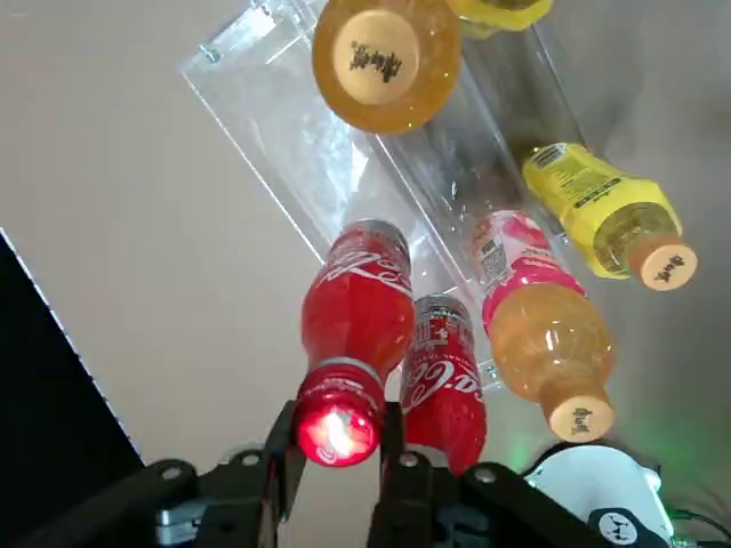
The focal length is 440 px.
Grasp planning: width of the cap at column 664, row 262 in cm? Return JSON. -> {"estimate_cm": 3.5}
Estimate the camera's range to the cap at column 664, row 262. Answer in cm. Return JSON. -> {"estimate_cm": 24.3}
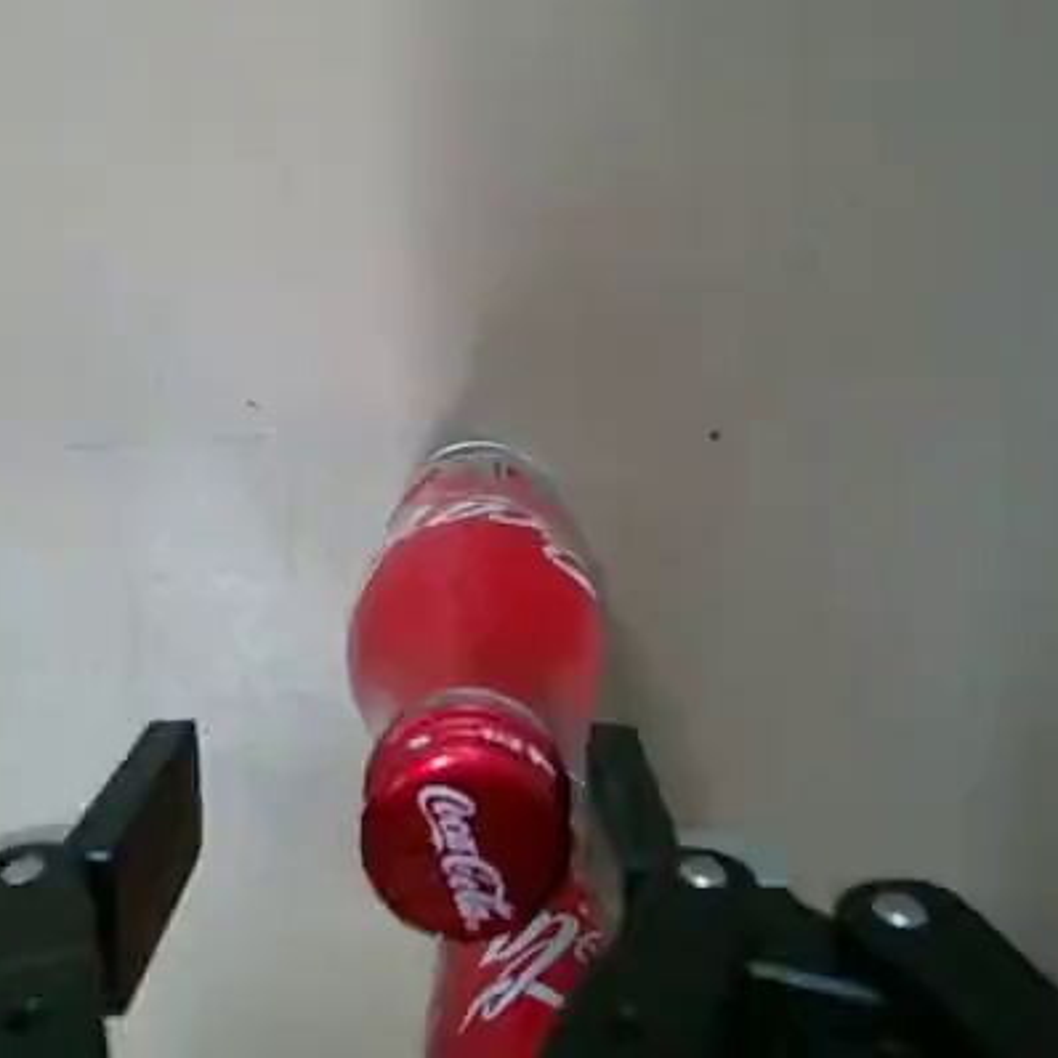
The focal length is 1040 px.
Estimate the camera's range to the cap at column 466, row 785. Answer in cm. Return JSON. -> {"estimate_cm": 12.9}
